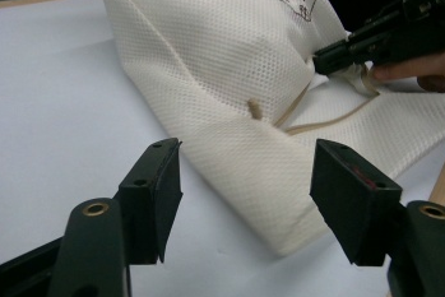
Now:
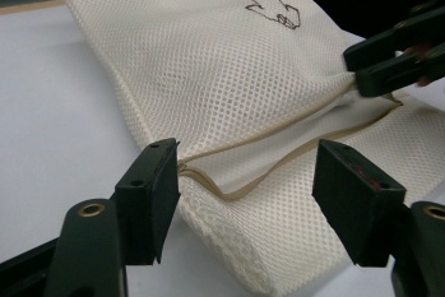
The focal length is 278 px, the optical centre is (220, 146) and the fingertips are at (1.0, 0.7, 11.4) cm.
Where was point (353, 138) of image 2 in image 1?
[343, 125]
